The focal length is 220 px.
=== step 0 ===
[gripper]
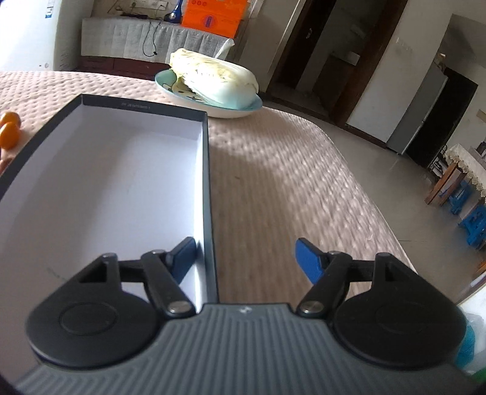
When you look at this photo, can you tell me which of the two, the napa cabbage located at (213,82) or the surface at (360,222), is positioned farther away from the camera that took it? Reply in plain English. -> The napa cabbage located at (213,82) is further away.
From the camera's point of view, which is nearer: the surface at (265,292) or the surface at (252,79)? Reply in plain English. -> The surface at (265,292) is the nearer one.
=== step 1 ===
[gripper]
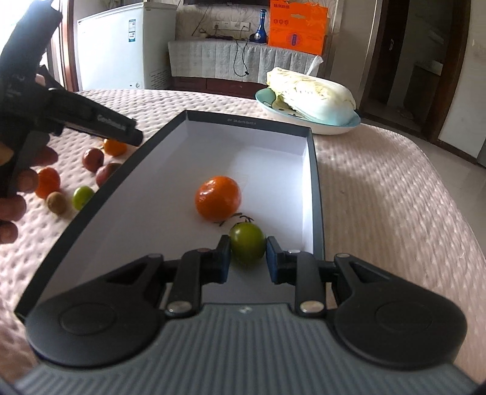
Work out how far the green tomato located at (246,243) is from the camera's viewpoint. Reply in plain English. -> It's roughly 134 mm from the lens.
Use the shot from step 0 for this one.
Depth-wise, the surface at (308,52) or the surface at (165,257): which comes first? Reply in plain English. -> The surface at (165,257), it seems.
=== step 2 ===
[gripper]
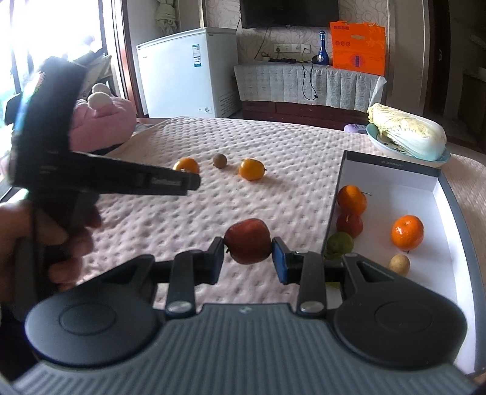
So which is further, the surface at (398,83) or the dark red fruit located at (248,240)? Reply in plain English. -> I think the surface at (398,83).
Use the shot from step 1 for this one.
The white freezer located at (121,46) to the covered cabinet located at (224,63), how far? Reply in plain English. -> approx 886 mm
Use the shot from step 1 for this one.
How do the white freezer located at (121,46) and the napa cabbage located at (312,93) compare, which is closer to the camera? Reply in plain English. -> It looks like the napa cabbage is nearer.
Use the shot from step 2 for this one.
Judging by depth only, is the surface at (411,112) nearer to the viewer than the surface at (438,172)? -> No.
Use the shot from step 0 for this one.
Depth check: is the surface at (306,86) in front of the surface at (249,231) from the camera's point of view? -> No.
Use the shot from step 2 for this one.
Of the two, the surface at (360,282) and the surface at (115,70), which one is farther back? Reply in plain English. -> The surface at (115,70), I'd say.
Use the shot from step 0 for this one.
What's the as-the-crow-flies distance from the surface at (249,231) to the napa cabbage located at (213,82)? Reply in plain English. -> It comes to 252 mm.
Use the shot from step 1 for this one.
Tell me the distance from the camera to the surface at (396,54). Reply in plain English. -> About 2223 mm.
